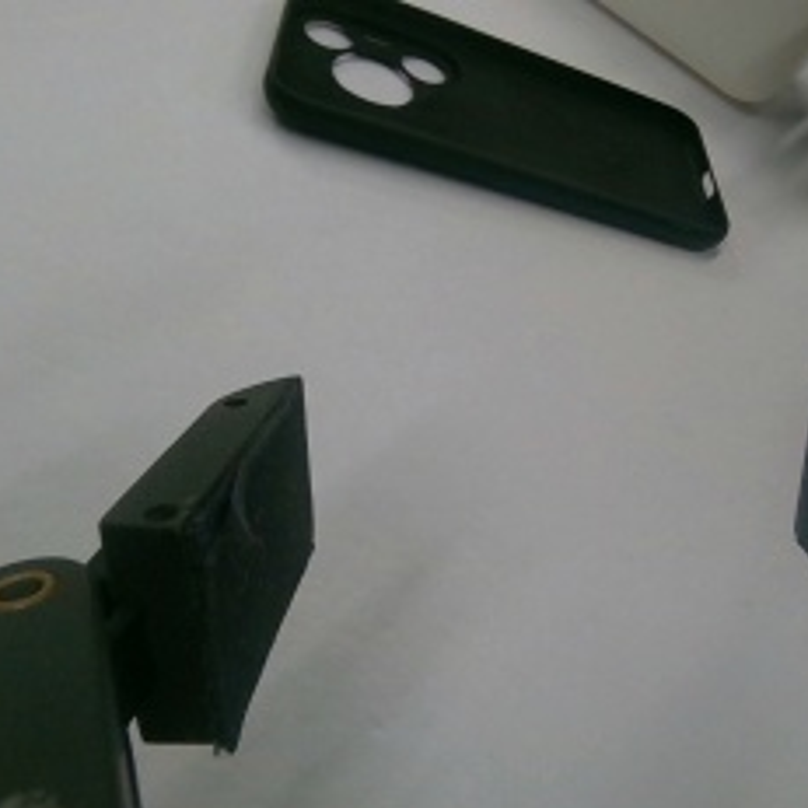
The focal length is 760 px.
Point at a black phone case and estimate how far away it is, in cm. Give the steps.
Pixel: (522, 127)
Opposite edges: (278, 45), (710, 176)
Size in the image = √((710 − 278)² + (176 − 45)²) = 451 px
Actual size ≈ 16.8 cm
Depth = focal length × actual size ÷ size in the image = 760 × 16.8 ÷ 451 = 28.3 cm
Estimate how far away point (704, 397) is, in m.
0.233
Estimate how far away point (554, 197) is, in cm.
25.6
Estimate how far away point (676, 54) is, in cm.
35.1
